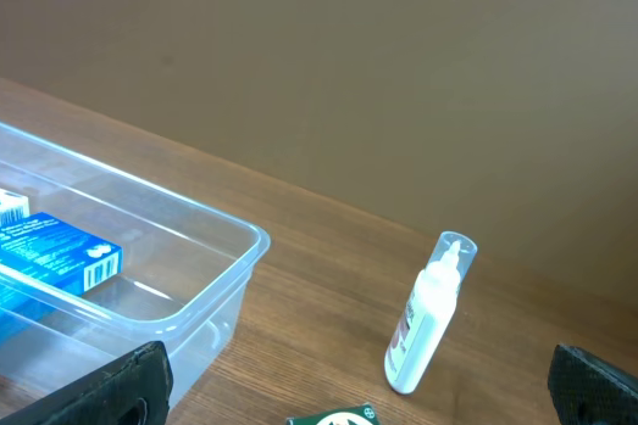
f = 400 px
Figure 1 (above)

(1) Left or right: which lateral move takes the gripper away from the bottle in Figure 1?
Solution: Left.
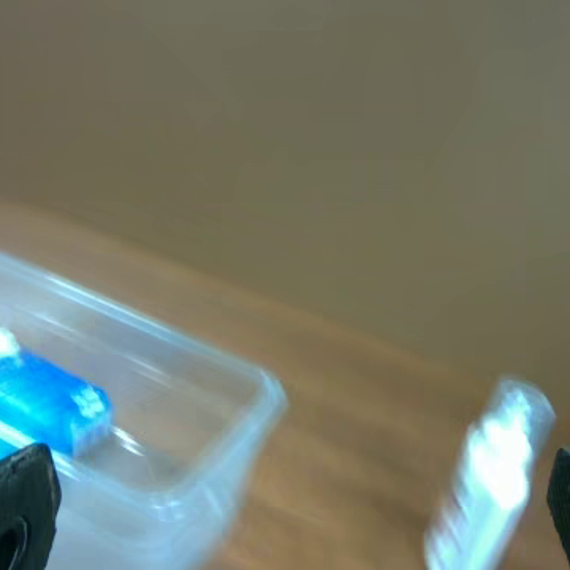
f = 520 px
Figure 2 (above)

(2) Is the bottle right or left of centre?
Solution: Right.
